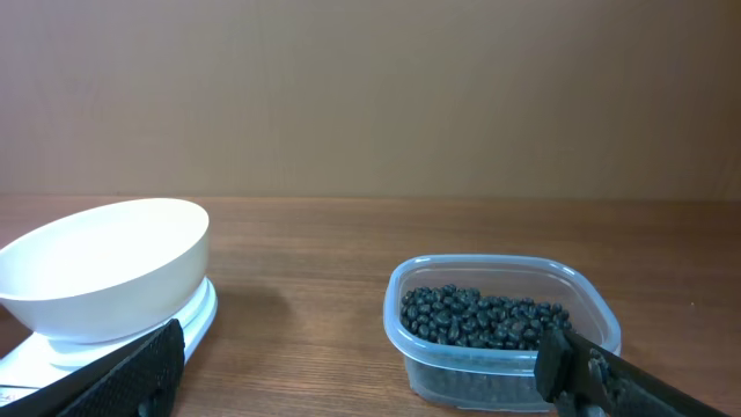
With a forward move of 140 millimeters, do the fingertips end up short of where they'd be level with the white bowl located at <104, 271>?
Yes.
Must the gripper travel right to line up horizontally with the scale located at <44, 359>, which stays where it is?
No.
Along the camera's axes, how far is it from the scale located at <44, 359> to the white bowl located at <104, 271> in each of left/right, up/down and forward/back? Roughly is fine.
Right by 7 millimeters / up by 63 millimeters / forward by 62 millimeters.
